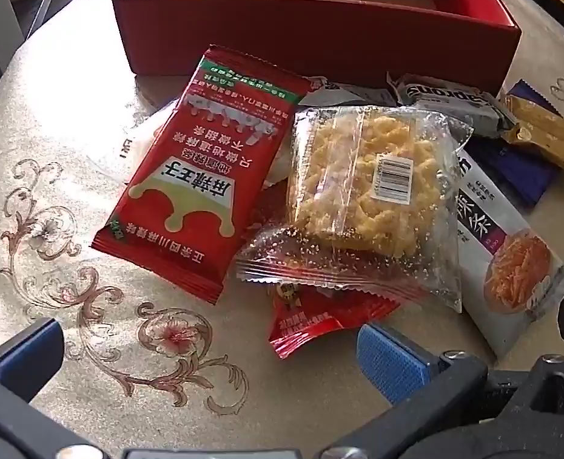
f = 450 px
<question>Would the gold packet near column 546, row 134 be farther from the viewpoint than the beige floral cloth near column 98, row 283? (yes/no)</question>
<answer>Yes</answer>
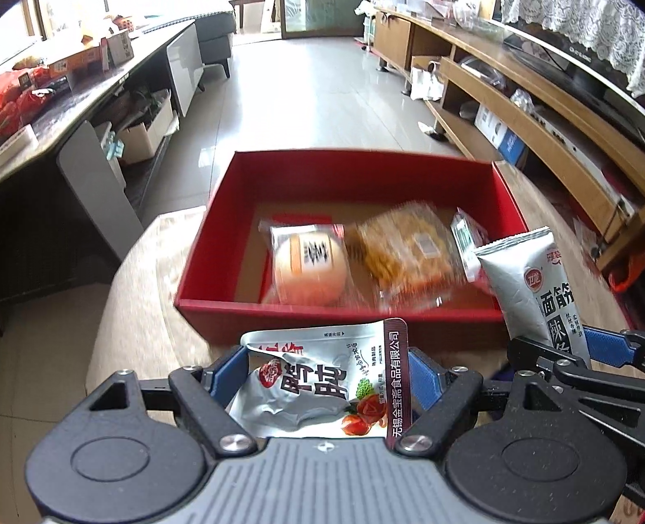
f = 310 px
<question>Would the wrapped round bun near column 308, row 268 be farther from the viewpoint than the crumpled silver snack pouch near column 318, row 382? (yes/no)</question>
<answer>Yes</answer>
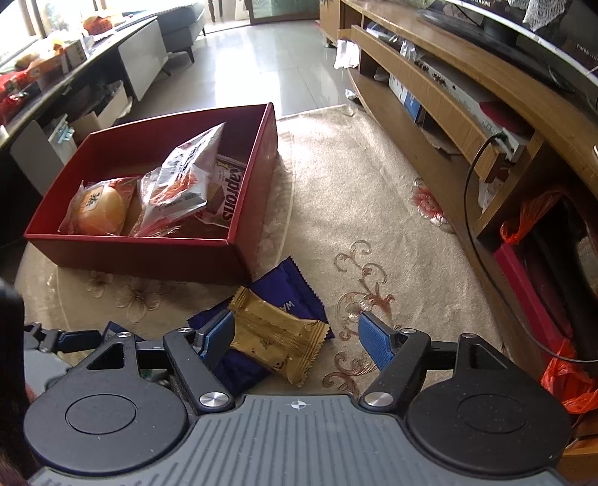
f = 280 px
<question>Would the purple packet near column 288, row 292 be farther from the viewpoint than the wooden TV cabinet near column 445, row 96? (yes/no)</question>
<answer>No</answer>
